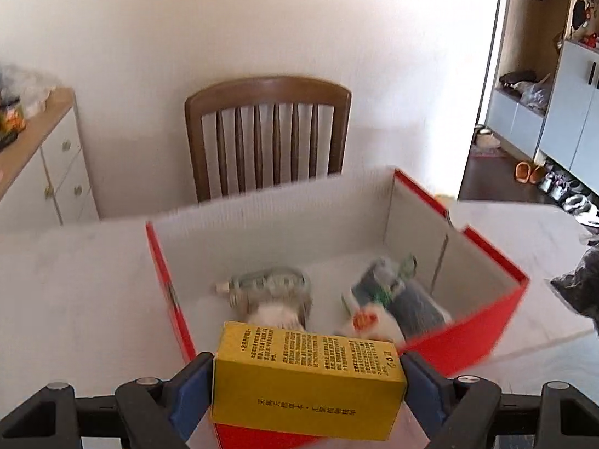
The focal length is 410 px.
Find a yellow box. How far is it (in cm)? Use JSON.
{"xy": [307, 384], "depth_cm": 12.3}
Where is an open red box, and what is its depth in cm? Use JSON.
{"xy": [465, 340], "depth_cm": 31.2}
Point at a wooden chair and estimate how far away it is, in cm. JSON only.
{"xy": [267, 90], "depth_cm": 103.1}
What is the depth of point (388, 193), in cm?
46.8
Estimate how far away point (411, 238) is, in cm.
45.8
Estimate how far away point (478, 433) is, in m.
0.07
